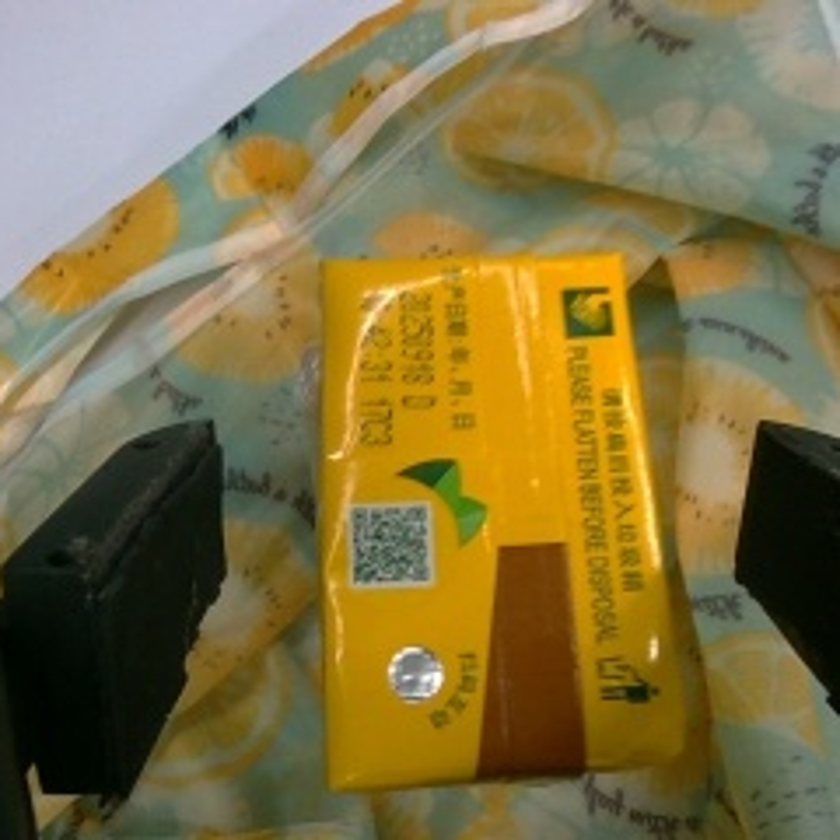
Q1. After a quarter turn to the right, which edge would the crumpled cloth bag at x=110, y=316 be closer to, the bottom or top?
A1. top

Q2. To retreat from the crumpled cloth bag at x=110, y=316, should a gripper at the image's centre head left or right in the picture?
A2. right

